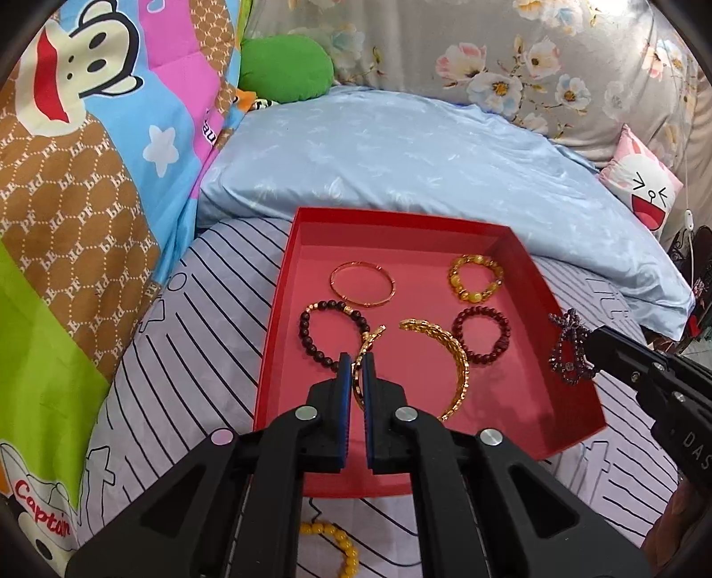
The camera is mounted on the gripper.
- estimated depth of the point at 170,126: 22.3cm
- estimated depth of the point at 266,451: 6.1cm
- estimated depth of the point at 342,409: 8.2cm
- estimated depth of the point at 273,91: 61.5cm
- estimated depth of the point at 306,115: 54.0cm
